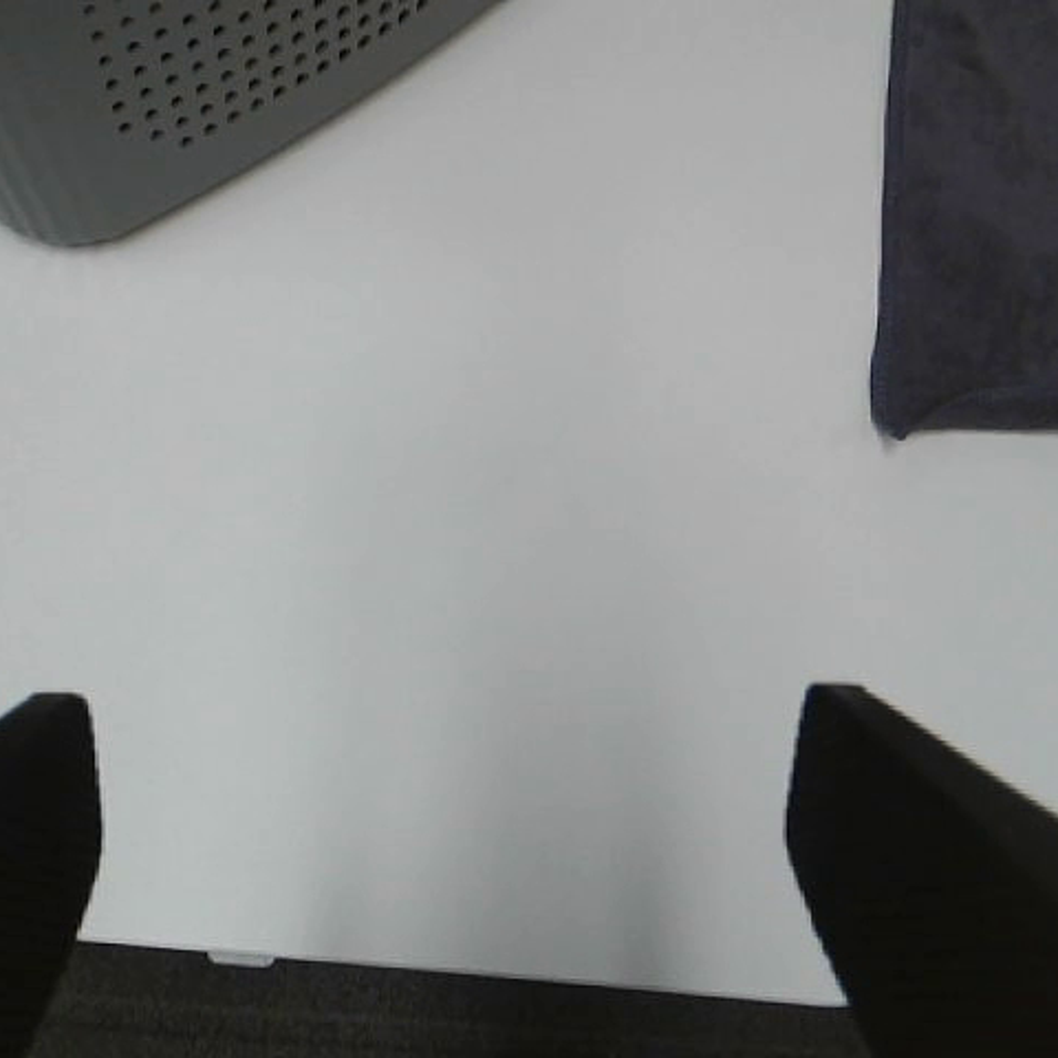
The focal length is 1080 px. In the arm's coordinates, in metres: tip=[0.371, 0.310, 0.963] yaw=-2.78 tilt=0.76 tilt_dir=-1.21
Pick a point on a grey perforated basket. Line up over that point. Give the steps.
Grey perforated basket: at (78, 115)
Going straight down, the gripper lands at: (422, 873)
Offset right in the picture ≈ -0.118 m
Offset up in the picture ≈ 0.233 m
Picture right, in the arm's axes = (cos(yaw), sin(yaw)) = (cos(-2.78), sin(-2.78)) = (-0.935, -0.354)
Picture up, in the arm's axes = (-sin(yaw), cos(yaw)) = (0.354, -0.935)
Move = offset right × picture right + offset up × picture up = -0.118 × (-0.935, -0.354) + 0.233 × (0.354, -0.935) = (0.193, -0.176) m
Target = tip + move = (0.371, 0.310) + (0.193, -0.176) = (0.564, 0.134) m
Distance to move = √(0.193² + (-0.176)²) = 0.261 m
Lined up before moving (within 0.02 m)? 0.261 ≥ 0.02, so no
